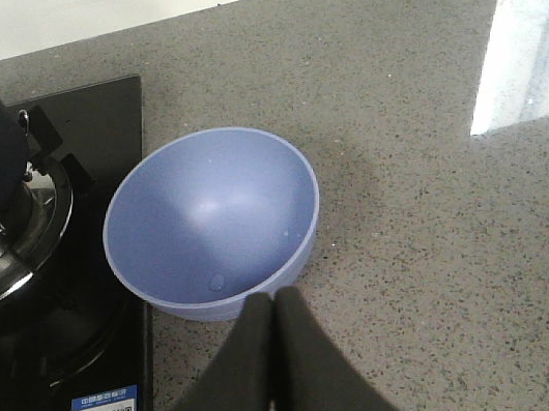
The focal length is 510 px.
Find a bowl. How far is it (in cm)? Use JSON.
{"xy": [210, 226], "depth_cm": 40.6}
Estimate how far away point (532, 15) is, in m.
0.526
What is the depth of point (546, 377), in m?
0.313
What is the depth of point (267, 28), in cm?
58.6
